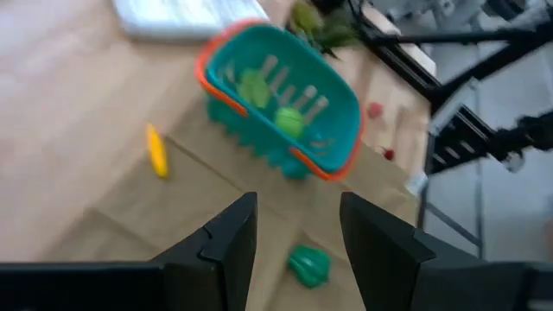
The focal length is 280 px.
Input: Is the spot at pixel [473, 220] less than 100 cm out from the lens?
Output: no
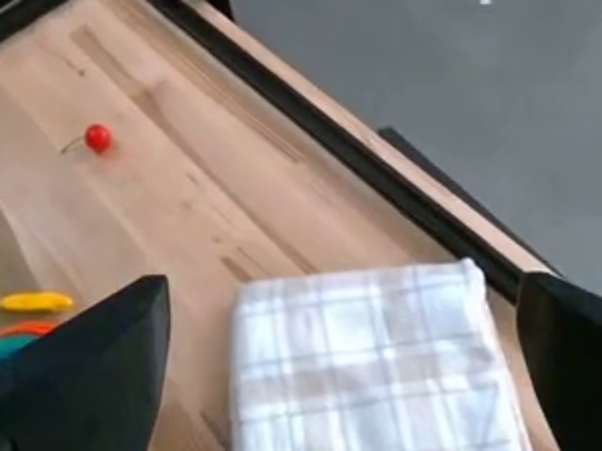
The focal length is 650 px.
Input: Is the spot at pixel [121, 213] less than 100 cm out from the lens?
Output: yes
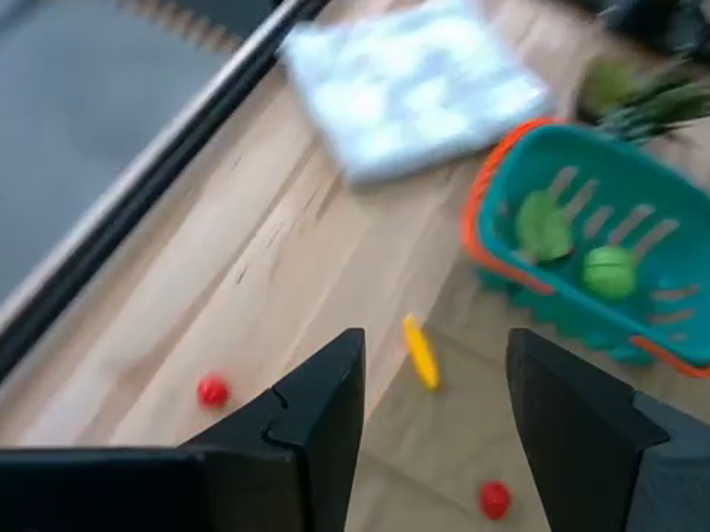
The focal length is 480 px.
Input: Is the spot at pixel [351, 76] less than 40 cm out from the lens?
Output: no
